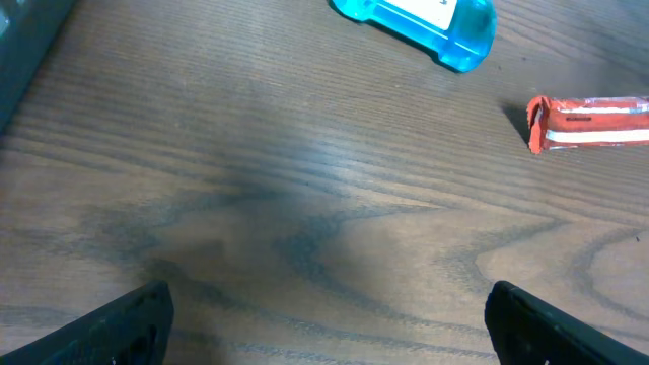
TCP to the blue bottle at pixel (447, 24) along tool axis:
20.7 cm
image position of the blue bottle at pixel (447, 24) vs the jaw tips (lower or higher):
Higher
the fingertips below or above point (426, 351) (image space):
Above
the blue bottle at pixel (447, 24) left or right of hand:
Right
